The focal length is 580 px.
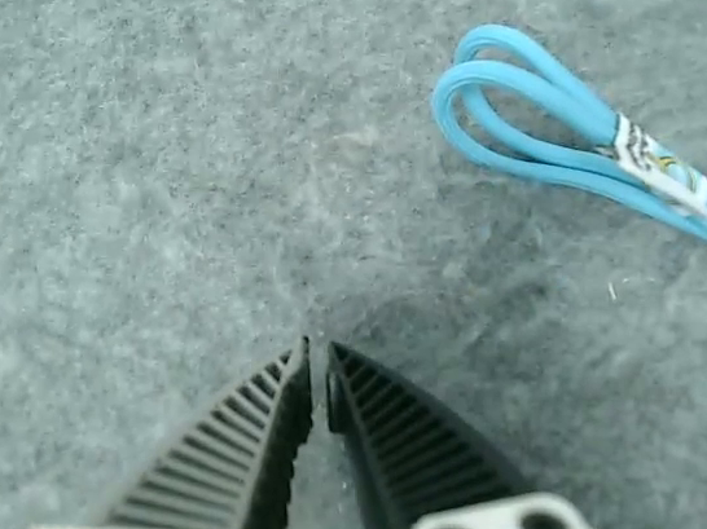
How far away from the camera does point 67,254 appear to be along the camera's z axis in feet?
0.561

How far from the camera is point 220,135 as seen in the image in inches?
6.80

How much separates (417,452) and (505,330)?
5.8 centimetres

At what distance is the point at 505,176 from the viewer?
15.1 centimetres

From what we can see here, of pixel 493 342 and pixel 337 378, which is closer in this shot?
pixel 337 378

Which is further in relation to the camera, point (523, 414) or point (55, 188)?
point (55, 188)

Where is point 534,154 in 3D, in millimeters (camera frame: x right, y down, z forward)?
(46, -28, 147)

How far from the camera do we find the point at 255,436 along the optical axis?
0.096 metres

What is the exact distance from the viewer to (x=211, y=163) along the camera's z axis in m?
0.171

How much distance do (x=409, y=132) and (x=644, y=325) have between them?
7.7 cm

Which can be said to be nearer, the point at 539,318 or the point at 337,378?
the point at 337,378

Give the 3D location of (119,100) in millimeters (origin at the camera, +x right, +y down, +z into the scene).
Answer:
(-72, -51, 183)

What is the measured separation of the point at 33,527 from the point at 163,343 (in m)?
0.055

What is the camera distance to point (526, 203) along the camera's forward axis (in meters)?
0.148

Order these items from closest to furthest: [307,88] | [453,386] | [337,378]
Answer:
[337,378] < [453,386] < [307,88]

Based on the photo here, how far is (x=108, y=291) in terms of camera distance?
165 millimetres

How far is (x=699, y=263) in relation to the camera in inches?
5.38

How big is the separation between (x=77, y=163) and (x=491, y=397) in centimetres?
13.8

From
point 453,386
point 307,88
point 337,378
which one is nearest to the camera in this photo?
point 337,378

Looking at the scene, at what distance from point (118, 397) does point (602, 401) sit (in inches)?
4.76

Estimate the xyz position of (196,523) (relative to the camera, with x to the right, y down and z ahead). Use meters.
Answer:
(-0.021, 0.034, 0.079)

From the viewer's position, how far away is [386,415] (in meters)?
0.101

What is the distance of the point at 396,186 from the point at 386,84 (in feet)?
0.104
